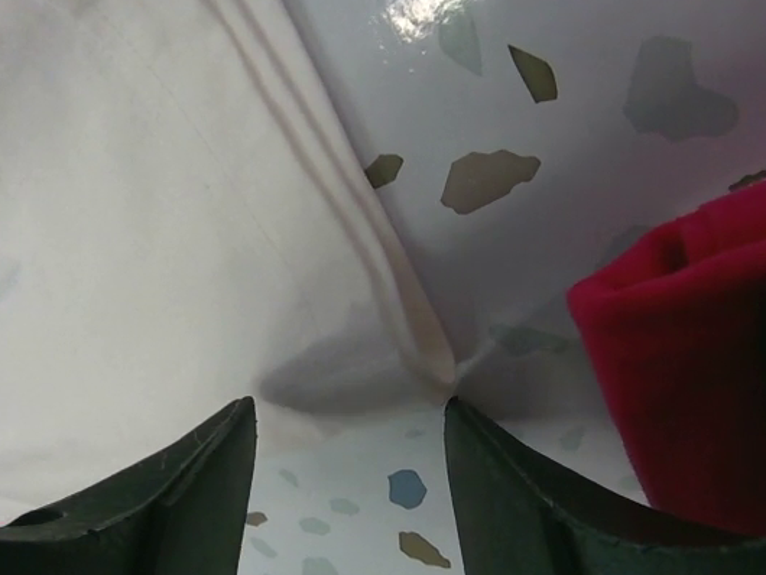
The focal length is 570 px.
gripper axis vs the shirt at column 97, row 250: inside 4.9 centimeters? Answer yes or no. -> no
Project the fingertip-to-shirt at column 97, row 250 vector onto the approach axis: how long is it (cm)? -> Along the gripper's pointing direction, the shirt at column 97, row 250 lies ahead of the fingertips by 4.1 centimeters.
